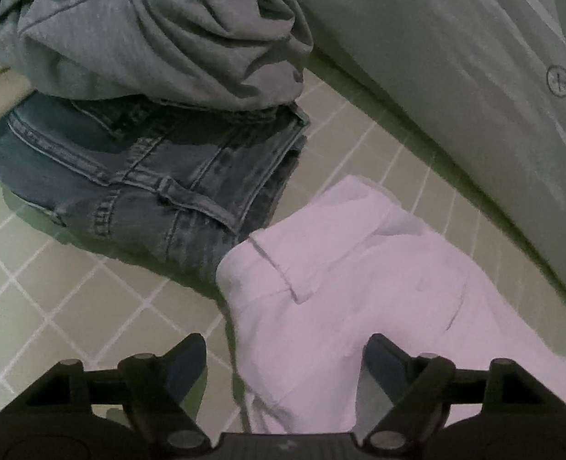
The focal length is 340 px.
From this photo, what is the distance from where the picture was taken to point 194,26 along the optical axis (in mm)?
170

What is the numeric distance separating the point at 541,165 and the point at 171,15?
323 mm

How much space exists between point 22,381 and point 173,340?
95mm

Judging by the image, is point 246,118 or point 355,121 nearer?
point 246,118

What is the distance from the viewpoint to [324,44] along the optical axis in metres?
0.348

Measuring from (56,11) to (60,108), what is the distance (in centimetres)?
6.0

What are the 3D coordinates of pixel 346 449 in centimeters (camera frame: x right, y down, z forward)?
(1.2, 4.0, 5.4)

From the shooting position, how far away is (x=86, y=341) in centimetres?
16.1

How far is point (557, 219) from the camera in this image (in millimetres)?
271

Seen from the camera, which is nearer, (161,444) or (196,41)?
(161,444)

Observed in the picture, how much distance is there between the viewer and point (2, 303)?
0.150 meters

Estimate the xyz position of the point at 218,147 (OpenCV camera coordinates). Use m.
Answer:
(-0.043, -0.055, 0.222)

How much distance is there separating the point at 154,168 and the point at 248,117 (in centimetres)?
8.1

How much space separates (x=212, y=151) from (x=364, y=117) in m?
0.202

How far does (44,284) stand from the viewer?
16.7 centimetres

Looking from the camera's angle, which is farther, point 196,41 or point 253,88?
point 253,88

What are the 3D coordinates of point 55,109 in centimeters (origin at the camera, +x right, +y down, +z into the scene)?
(-13.2, -7.2, 16.0)

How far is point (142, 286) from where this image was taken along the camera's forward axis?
0.188 m

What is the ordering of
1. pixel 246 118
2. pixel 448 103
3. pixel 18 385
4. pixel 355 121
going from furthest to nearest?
1. pixel 355 121
2. pixel 448 103
3. pixel 246 118
4. pixel 18 385

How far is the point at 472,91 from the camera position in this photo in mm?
261

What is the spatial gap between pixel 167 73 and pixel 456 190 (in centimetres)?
31.2

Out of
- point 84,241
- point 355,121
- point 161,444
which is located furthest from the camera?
point 355,121

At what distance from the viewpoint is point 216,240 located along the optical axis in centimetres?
19.0
